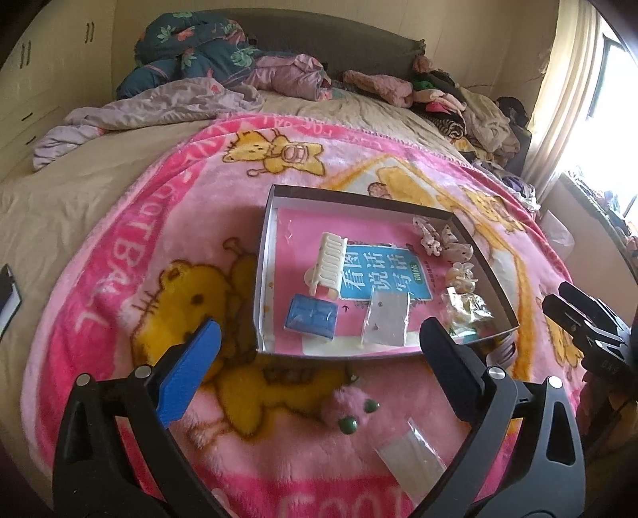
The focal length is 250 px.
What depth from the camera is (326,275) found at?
0.220 meters

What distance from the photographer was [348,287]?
10.40 inches

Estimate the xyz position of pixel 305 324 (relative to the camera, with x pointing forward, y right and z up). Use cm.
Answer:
(19.9, -1.1, -5.9)

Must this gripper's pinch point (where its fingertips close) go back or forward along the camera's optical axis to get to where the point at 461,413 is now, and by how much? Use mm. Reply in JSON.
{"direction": "back", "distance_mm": 70}

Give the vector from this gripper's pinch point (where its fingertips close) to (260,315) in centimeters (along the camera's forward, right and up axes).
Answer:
(6.6, -4.8, -1.6)

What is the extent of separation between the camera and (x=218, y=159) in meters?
0.411

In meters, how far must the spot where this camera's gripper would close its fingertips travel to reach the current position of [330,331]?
0.077

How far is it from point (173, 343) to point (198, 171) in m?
0.303

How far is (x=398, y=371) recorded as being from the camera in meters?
0.208

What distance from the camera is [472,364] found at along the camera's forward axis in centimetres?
6.8

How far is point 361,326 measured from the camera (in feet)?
0.766

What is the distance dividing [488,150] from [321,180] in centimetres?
165.9

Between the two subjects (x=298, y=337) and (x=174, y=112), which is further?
(x=174, y=112)

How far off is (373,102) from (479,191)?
1009mm

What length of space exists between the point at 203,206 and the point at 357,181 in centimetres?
27.6

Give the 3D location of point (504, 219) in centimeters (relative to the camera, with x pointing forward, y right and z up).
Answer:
(52.1, 50.4, 9.4)

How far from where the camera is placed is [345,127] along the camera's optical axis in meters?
0.678

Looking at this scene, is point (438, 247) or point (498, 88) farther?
point (498, 88)

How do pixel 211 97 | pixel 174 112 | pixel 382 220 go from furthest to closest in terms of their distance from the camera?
pixel 211 97 > pixel 174 112 > pixel 382 220

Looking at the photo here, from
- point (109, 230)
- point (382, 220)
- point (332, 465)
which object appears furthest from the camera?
point (382, 220)

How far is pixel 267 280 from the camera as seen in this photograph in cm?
25.2

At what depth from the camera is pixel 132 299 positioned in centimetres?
19.5

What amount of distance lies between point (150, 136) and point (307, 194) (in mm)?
545

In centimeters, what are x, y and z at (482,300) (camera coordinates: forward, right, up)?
(26.7, 21.5, -6.0)

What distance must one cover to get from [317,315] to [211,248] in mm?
145

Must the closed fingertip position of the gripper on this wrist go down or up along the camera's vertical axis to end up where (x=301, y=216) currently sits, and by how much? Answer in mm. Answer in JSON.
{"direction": "up", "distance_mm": 87}
